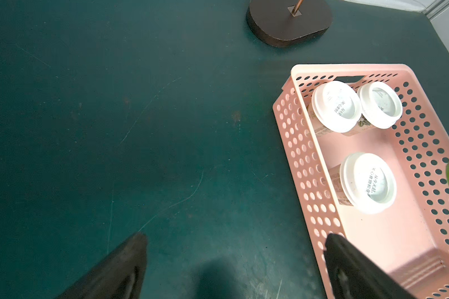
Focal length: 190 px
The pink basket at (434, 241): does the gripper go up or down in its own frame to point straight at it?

down

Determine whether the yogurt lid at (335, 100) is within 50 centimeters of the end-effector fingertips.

yes

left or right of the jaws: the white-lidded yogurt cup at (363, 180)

right

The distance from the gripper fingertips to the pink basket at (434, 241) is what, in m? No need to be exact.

0.42

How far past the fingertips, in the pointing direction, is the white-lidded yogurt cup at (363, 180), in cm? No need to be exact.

12

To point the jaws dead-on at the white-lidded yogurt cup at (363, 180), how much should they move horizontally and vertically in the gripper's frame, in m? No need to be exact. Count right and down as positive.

0.16, 0.06

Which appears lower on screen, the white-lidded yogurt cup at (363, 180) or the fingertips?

the fingertips

